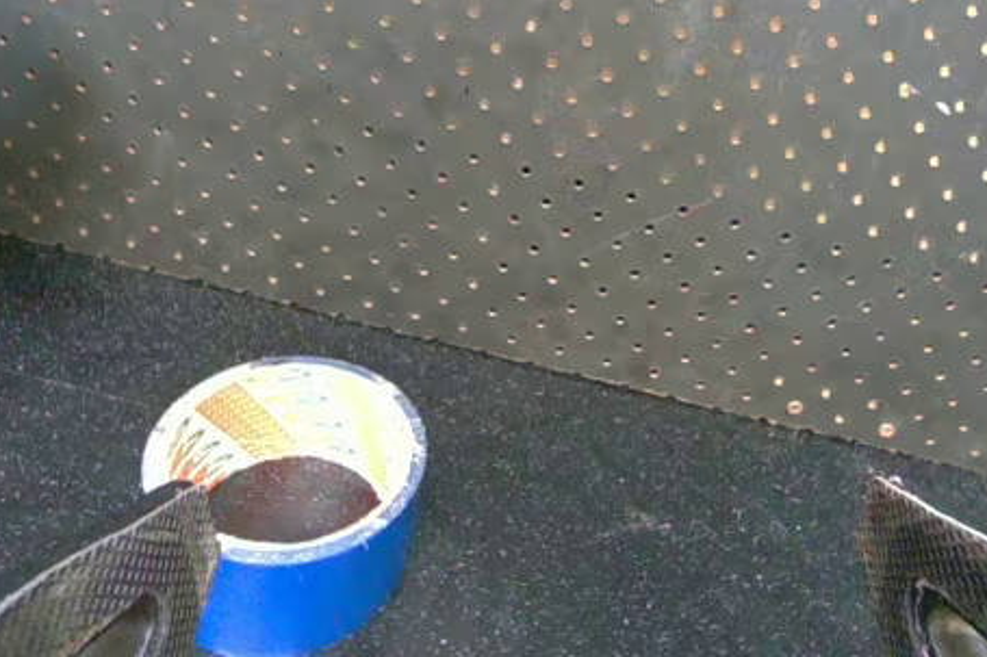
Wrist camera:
- Test item: indicate whether the tape at (293, 495) is located left or right of the gripper.
- left
- camera image wise should i go up or down to be aiming at the tape at (293, 495)
- down
- Along the line the hand is pointing, how far ahead of the fingertips does the tape at (293, 495) lie? [inches]
- ~5.0 in
